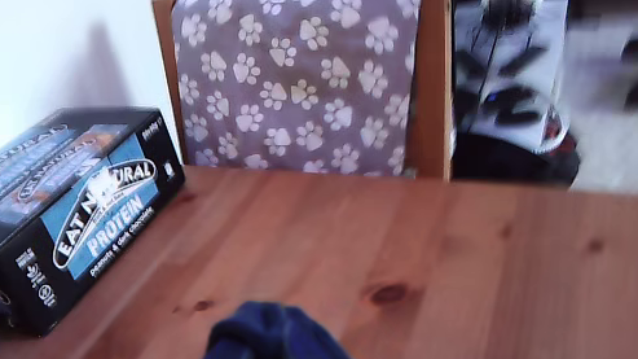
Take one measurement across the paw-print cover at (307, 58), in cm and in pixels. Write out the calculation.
Physical size ≈ 27.1 cm
Endpoints: (173, 52), (414, 63)
Apparent size = √((414 − 173)² + (63 − 52)²) = 241 px
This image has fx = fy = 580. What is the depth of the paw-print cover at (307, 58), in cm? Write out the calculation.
Depth = focal length × physical size / apparent size = 580 × 27.1 / 241 = 65.2 cm
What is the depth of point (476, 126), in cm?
122.9
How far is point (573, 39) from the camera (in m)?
2.53
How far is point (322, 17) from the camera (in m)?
0.58
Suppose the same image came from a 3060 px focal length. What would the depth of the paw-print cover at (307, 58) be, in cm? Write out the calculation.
Depth = focal length × physical size / apparent size = 3060 × 27.1 / 241 = 344.1 cm
